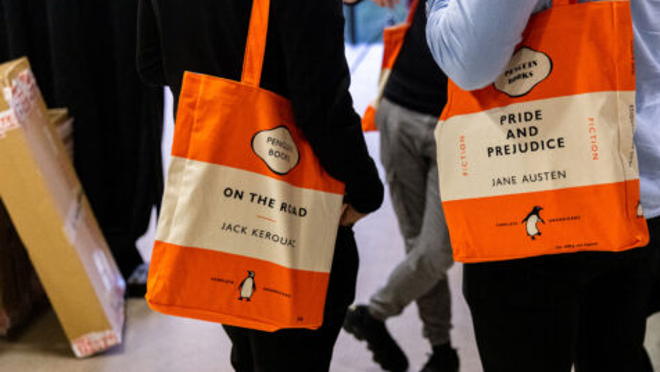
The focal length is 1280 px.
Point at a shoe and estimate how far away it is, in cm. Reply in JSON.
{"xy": [376, 339], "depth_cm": 480.5}
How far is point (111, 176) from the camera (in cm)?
600.6
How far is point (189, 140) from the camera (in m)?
3.175
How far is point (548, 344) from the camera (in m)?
3.177
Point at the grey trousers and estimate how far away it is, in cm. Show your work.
Position in the image: (416, 221)
Endpoints: (402, 107), (433, 343)
Size in pixels = sqrt((433 - 402)**2 + (343 - 107)**2) = 238 px
True size ~ 83.2 cm
Depth = focal length * true size / size in pixels = 1280 * 83.2 / 238 = 447.5 cm
